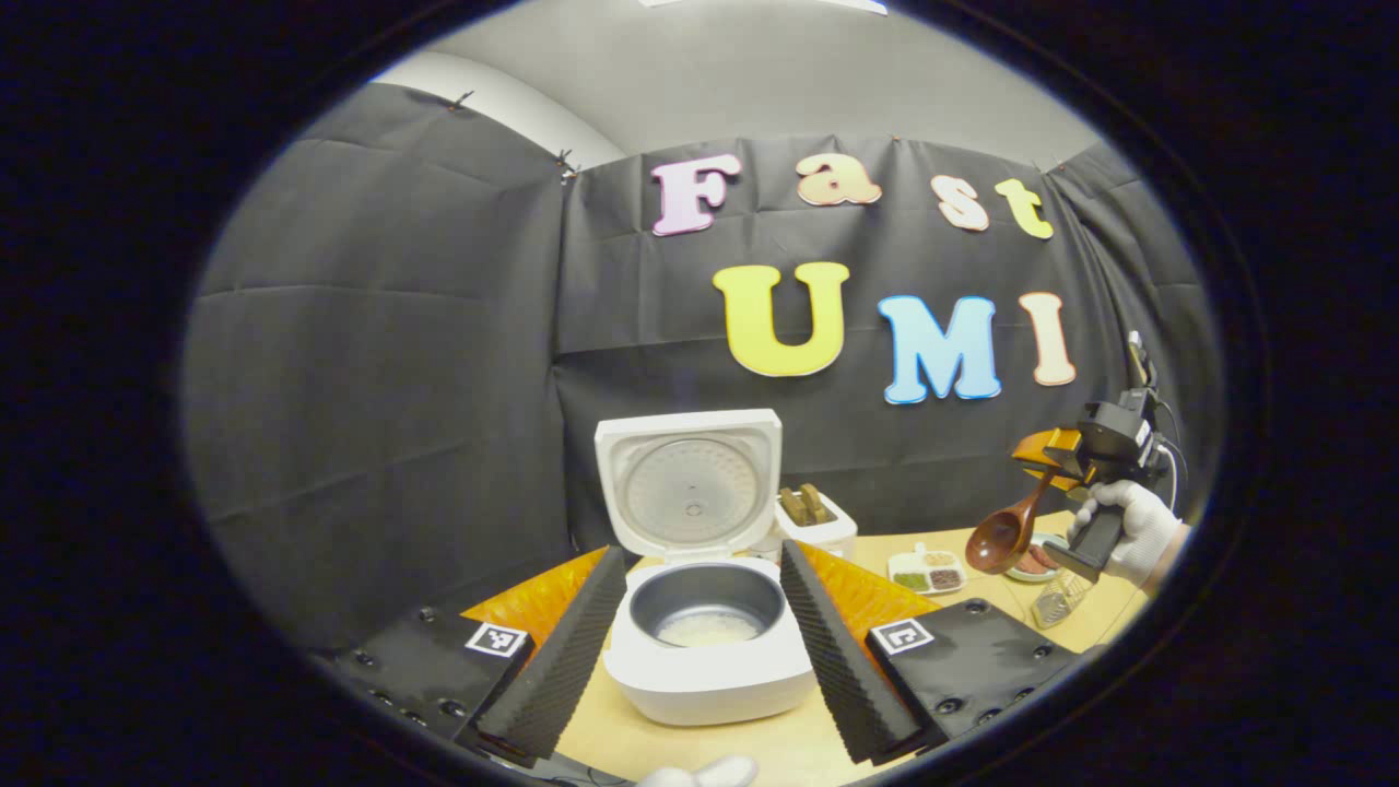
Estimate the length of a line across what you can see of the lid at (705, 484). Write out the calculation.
Physical span ~ 26.0 cm
Endpoints: (603, 493), (778, 478)
Apparent span = sqrt((778 - 603)**2 + (493 - 478)**2) = 176 px
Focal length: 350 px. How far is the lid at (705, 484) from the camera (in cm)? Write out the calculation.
Distance = focal length * physical span / apparent span = 350 * 26.0 / 176 = 51.7 cm
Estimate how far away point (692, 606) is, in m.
0.50
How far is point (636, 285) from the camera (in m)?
1.02
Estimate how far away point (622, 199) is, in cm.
105.5
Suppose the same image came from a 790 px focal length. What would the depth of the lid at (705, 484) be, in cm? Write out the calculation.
Distance = focal length * physical span / apparent span = 790 * 26.0 / 176 = 116.7 cm
